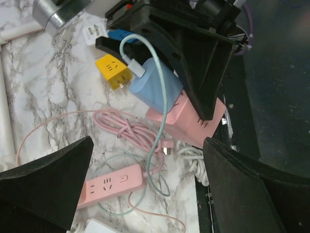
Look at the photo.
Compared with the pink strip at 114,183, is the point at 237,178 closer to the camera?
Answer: Yep.
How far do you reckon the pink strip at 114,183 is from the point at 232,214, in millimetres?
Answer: 314 millimetres.
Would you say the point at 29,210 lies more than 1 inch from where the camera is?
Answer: Yep.
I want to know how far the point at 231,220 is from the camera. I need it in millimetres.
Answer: 94 millimetres.
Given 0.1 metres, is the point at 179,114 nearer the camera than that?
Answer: Nope.
